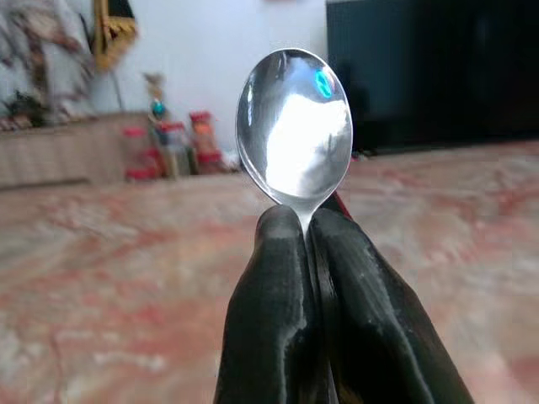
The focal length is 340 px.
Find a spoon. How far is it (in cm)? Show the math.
Pixel: (295, 126)
Edges: (246, 83), (345, 173)
Size in the image = √((345 − 246)² + (173 − 83)²) = 134 px
Actual size ≈ 4.6 cm
Distance from the camera = focal length × actual size / size in the image = 340 × 4.6 / 134 = 11.7 cm
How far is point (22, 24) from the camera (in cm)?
116.4
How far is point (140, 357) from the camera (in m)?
0.292
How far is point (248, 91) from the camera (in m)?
0.117
